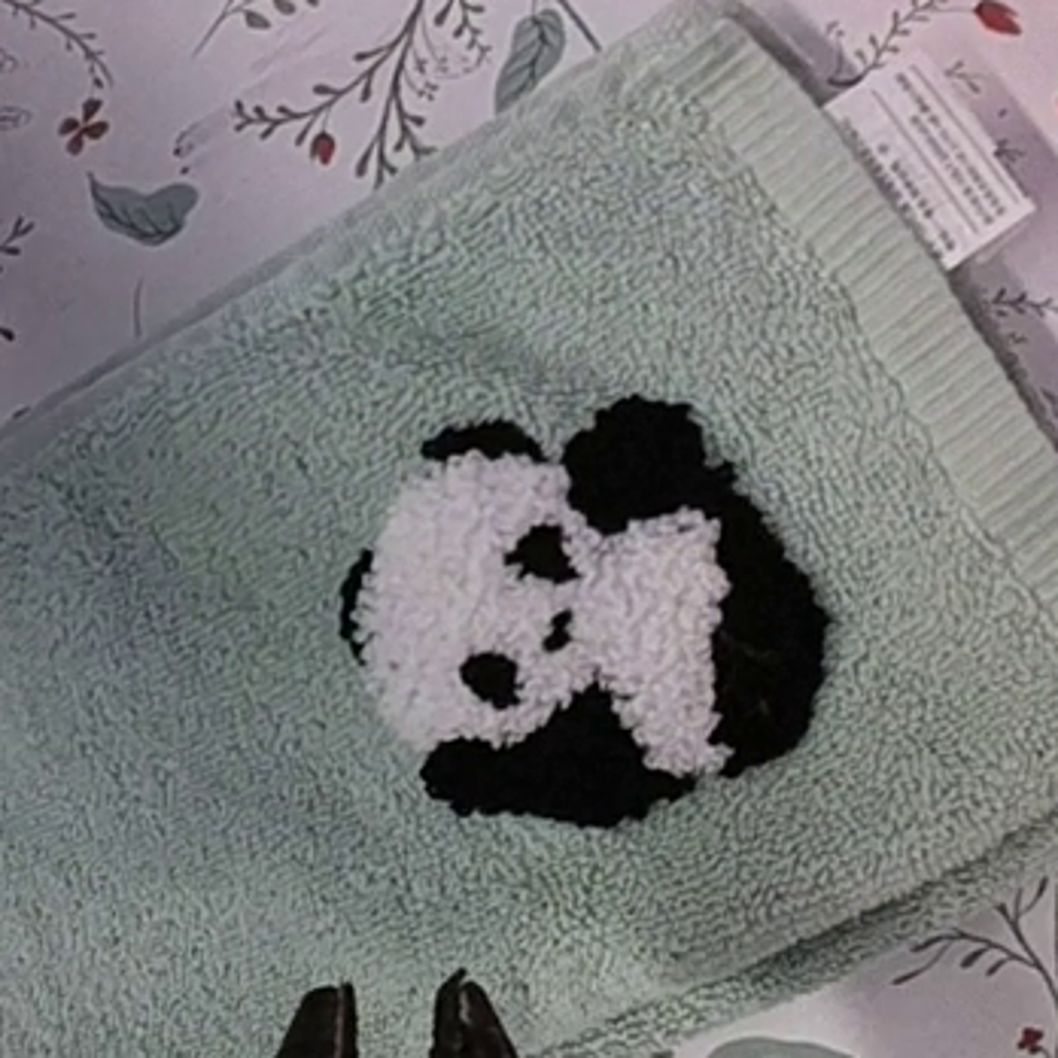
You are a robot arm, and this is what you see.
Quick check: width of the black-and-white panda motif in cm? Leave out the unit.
5.7
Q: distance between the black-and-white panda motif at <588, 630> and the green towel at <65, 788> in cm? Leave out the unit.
8.8
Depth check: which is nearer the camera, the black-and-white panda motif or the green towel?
black-and-white panda motif
